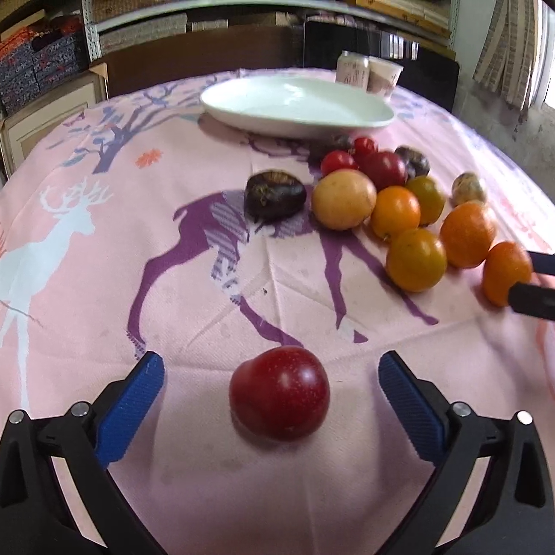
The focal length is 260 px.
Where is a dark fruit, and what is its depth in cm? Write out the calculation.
Pixel: (275, 195)
Edges: (244, 195), (306, 195)
Size in the image = 306 - 244 = 62 px
Actual size ≈ 4.2 cm
Distance from the camera = focal length * actual size / size in the image = 260 * 4.2 / 62 = 17.6 cm
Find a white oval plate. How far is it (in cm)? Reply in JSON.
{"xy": [266, 105], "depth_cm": 31.5}
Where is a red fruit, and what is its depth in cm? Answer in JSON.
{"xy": [280, 390], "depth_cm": 8.0}
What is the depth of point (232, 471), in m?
0.091
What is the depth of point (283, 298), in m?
0.144
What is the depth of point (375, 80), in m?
0.379
